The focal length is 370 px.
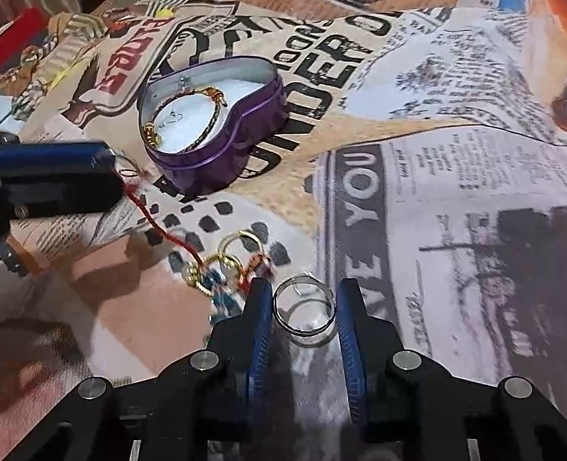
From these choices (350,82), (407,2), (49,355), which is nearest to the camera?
(49,355)

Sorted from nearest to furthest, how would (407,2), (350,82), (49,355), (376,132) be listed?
(49,355), (376,132), (350,82), (407,2)

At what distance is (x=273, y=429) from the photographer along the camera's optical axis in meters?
0.11

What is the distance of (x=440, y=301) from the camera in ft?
0.47

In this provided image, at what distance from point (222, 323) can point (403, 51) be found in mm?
268

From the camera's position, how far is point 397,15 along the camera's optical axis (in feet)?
0.94

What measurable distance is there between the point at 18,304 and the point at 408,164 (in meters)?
0.21

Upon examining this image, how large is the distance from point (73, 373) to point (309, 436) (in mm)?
94

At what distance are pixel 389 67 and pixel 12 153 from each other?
0.830 ft

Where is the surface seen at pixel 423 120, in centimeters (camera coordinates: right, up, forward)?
(8.4, 6.5, 20.2)

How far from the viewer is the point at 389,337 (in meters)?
0.09

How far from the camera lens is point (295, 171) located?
0.18 meters

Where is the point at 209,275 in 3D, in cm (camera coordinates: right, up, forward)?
(-3.1, -1.9, 15.5)

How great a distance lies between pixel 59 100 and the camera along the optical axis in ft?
1.09

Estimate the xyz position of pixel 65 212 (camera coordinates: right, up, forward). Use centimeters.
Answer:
(-7.5, 0.5, 11.1)

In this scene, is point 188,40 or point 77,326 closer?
point 77,326

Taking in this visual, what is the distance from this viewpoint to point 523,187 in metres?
0.16

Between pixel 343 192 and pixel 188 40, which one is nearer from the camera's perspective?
pixel 343 192

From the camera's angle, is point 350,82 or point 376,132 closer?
point 376,132

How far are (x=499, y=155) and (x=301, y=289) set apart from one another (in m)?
0.13

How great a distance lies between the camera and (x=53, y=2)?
49.14 inches

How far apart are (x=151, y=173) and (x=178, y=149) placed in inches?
1.59

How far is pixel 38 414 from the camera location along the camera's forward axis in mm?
109
